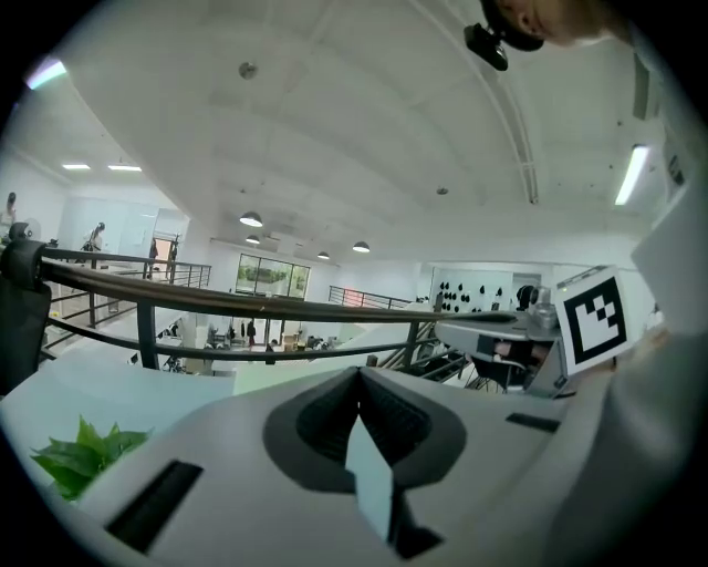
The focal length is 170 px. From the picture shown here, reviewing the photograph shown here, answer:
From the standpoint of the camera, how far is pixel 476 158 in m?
2.082

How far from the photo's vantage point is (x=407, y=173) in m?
3.036

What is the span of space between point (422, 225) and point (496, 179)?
229.3cm

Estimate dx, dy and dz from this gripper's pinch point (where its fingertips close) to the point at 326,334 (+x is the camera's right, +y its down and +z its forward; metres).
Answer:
(-1.372, 2.535, 8.049)

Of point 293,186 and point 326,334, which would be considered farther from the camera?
point 326,334

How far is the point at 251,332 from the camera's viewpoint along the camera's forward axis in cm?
639.1

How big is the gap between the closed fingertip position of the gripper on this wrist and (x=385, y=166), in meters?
3.848

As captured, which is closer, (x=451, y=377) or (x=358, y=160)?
(x=451, y=377)

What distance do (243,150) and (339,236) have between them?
4748 mm

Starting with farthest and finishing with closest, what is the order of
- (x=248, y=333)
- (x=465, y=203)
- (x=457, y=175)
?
(x=248, y=333), (x=465, y=203), (x=457, y=175)

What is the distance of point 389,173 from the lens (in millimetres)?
3162

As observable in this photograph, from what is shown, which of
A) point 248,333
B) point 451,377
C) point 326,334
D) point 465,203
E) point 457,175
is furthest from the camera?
point 326,334

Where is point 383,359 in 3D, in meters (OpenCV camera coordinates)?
(0.571, 1.465, 3.042)

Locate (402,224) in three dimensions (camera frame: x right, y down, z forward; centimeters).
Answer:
(153.3, -190.1, 501.6)

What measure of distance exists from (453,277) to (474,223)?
2.406m

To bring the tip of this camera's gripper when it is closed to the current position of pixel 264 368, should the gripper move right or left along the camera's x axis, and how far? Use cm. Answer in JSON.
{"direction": "left", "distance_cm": 28.5}

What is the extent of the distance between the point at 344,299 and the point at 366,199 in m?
3.769

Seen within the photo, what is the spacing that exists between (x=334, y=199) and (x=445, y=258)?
3.438 metres

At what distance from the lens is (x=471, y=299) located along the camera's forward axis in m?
4.695

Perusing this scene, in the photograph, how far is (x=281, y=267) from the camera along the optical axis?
6.675 metres

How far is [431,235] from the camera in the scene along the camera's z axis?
4192mm

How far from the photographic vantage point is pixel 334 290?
22.653 ft

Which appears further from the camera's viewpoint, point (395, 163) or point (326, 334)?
point (326, 334)

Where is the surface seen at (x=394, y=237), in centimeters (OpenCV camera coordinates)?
(131.2, -150.6, 520.5)

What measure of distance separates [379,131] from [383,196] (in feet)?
6.388

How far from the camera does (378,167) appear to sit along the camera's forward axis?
305.8 cm

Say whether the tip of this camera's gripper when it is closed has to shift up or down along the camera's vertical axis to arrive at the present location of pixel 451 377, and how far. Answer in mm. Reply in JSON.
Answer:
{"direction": "down", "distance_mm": 1193}
